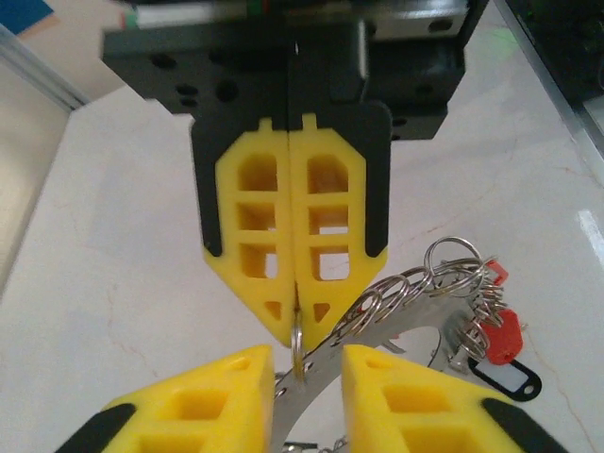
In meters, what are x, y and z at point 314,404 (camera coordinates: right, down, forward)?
(0.009, 0.134, 0.278)

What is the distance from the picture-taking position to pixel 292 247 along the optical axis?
10.1 centimetres

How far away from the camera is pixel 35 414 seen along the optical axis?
393 mm

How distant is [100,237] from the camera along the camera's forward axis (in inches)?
19.20

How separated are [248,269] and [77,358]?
1.312ft

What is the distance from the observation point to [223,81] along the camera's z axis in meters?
0.104

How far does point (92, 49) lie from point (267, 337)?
2.131 ft

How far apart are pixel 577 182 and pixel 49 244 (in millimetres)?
629

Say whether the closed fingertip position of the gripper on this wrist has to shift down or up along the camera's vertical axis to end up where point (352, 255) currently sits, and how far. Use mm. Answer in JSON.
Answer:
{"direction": "up", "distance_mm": 27}

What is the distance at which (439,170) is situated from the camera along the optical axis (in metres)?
0.324

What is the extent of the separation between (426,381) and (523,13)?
1.354 feet

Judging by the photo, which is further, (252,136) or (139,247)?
(139,247)

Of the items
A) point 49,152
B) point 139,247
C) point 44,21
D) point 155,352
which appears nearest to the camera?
point 155,352

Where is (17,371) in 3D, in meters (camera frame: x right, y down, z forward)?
(-0.339, 0.173, 0.437)

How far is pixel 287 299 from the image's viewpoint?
0.340 ft

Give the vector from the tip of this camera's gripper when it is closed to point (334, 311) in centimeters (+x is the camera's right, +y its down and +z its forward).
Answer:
(0.7, -1.1, 1.0)

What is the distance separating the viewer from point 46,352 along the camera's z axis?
1.410 feet

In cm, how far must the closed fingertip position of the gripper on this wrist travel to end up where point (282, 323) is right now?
1.6

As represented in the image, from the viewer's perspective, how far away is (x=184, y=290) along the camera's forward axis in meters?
0.384

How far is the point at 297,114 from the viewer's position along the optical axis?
0.309 feet

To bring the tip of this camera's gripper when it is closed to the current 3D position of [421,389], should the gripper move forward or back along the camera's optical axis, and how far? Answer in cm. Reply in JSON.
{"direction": "back", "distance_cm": 2.3}

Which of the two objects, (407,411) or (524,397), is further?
(524,397)

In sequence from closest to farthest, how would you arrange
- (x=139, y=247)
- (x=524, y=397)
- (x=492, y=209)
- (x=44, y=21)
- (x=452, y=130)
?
1. (x=524, y=397)
2. (x=492, y=209)
3. (x=452, y=130)
4. (x=139, y=247)
5. (x=44, y=21)

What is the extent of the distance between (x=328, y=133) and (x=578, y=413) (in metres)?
0.236

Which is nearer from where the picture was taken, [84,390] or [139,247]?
[84,390]

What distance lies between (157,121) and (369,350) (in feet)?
1.848

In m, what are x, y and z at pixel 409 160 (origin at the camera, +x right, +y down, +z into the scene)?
(0.098, -0.060, 0.341)
